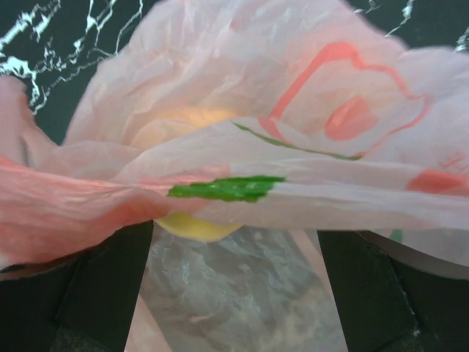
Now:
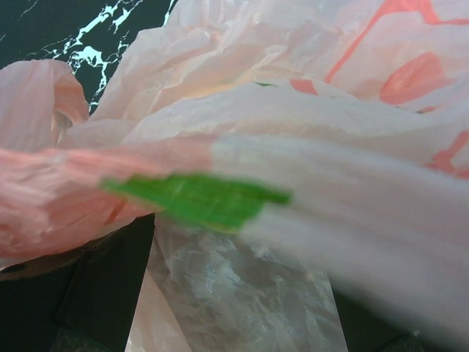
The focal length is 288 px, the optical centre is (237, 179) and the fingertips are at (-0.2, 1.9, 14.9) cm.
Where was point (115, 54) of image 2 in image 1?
[42, 62]
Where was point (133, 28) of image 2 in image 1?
[57, 35]
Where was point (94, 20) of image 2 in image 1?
[12, 29]
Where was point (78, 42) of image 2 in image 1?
[0, 55]
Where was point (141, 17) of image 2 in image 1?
[64, 24]
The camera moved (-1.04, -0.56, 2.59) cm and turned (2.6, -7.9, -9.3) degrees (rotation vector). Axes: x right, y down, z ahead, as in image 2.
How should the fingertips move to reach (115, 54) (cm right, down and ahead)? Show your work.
Match in image 1: (42, 62)
Lens distortion: small
Corrected for the turn = (42, 62) rotated by (-2.6, 7.9, 9.3) degrees = (116, 61)
Parallax in y = 61 - 54 = 7 px, too small to triangulate
Estimated depth ~ 22.8 cm
Right of the camera ~ -9.8 cm
Down from the camera ~ -10.0 cm
From the fingertips = (right, down, depth) - fingertips = (-9.8, -10.0, 22.8) - (-0.2, 1.9, 14.9) = (-9.6, -11.9, 7.9) cm
Would the fingertips close on that exact spot? no
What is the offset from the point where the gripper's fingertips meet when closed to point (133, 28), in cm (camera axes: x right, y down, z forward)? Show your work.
Match in image 1: (57, 35)
Lens distortion: small, but there's too little parallax to triangulate reliably
Estimated depth ~ 22.7 cm
Right of the camera = (x - centre x) * depth / focal length = (133 - 237) * 22.7 / 288 = -8.2 cm
Down from the camera = (y - centre y) * depth / focal length = (28 - 179) * 22.7 / 288 = -11.9 cm
From the fingertips = (right, down, depth) - fingertips = (-8.2, -11.9, 22.7) - (-0.2, 1.9, 14.9) = (-8.0, -13.8, 7.8) cm
Would the fingertips close on that exact spot? no
